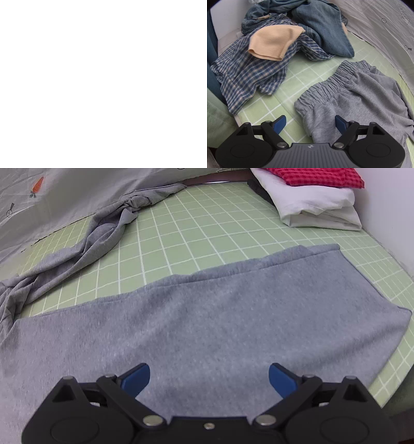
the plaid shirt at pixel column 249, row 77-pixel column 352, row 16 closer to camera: the plaid shirt at pixel column 249, row 77
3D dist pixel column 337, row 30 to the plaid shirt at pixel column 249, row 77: 32.7 cm
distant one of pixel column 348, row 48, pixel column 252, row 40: pixel column 348, row 48
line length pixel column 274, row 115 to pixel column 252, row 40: 14.1 cm
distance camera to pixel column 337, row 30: 29.0 cm
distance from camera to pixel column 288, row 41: 15.8 cm
